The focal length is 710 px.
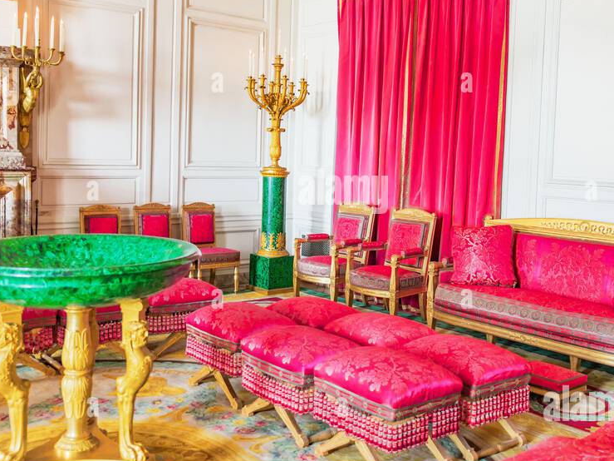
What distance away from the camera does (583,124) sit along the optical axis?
5395 mm

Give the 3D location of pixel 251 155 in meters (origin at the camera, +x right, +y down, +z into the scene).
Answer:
(-0.63, -0.85, 8.04)

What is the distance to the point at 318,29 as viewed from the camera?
7.94 metres

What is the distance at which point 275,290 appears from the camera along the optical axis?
7.31 meters

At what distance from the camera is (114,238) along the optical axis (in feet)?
10.8

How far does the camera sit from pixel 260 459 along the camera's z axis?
3.32 metres

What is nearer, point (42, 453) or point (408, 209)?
point (42, 453)

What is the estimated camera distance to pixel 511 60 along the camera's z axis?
5.92 m

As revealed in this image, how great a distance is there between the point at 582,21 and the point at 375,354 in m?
3.57

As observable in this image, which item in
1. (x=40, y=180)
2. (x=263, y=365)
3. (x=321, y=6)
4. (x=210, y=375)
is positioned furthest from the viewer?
(x=321, y=6)

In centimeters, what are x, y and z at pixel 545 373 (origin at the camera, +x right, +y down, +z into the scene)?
(139, 83, 404)

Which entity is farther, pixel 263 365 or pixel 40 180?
pixel 40 180

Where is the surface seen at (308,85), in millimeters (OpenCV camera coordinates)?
(24, -1633, 7954)

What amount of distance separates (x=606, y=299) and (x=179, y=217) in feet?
14.3

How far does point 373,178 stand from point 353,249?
1045 millimetres

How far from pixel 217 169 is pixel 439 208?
2.64m

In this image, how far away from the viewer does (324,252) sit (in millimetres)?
8032

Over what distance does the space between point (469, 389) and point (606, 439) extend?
847 mm

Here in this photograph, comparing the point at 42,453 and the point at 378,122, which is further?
the point at 378,122

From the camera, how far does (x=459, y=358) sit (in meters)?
3.36

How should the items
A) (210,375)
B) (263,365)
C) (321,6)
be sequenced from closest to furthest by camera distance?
(263,365) < (210,375) < (321,6)

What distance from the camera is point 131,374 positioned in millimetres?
2924

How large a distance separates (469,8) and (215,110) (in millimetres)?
2961
